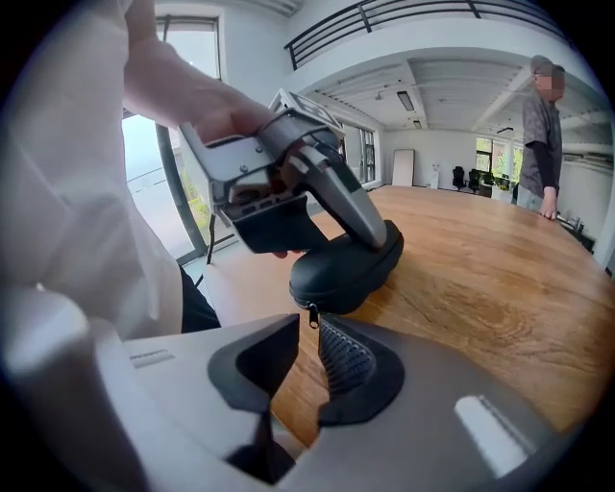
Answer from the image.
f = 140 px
[INFO] point (299, 141) camera range: 0.114m
[INFO] point (246, 208) camera range: 0.141m
[INFO] point (426, 283) camera range: 0.149m
[INFO] point (419, 322) camera range: 0.112m
